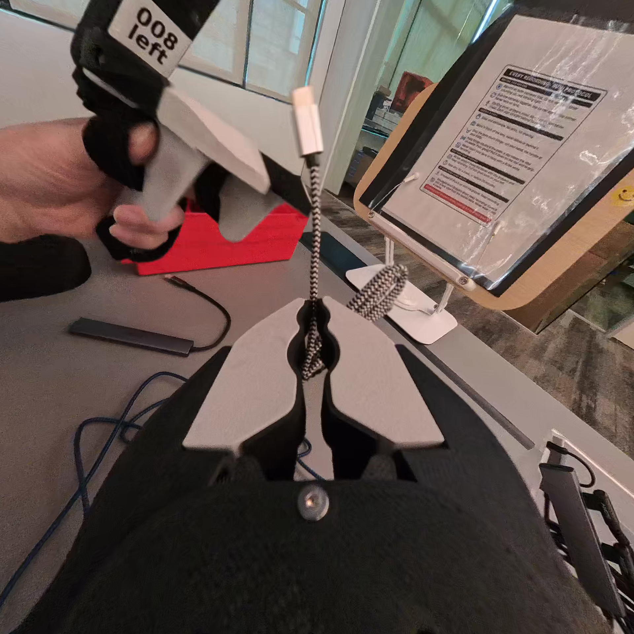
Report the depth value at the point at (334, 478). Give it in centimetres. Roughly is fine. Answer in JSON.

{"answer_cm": 27}

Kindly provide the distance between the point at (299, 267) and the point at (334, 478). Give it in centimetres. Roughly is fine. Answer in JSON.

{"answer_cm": 38}

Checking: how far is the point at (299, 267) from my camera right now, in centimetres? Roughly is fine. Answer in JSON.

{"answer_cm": 53}

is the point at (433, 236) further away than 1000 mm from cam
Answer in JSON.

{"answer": false}

